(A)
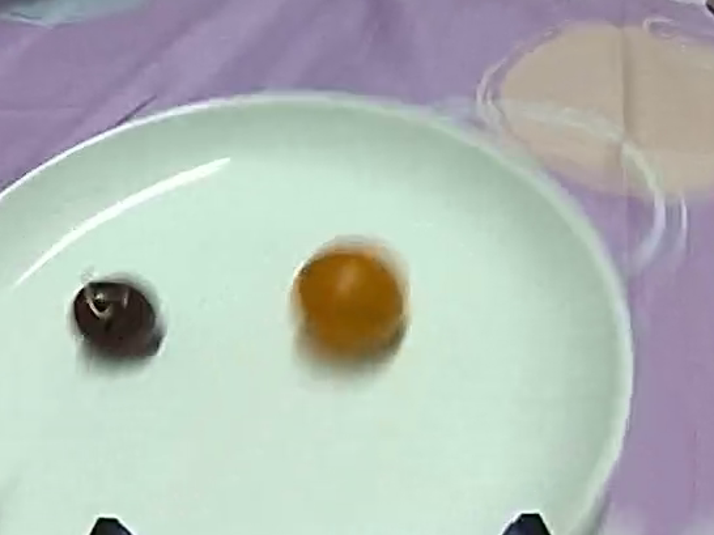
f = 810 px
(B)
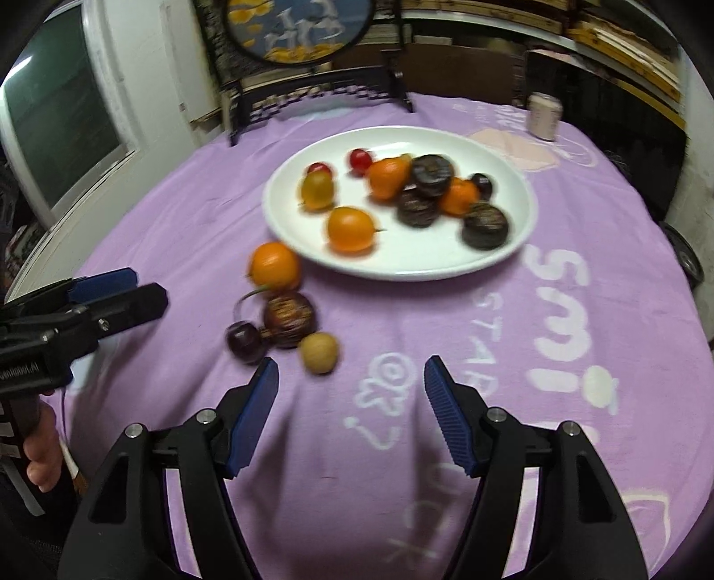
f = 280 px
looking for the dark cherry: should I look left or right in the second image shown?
Left
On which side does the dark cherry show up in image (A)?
Left
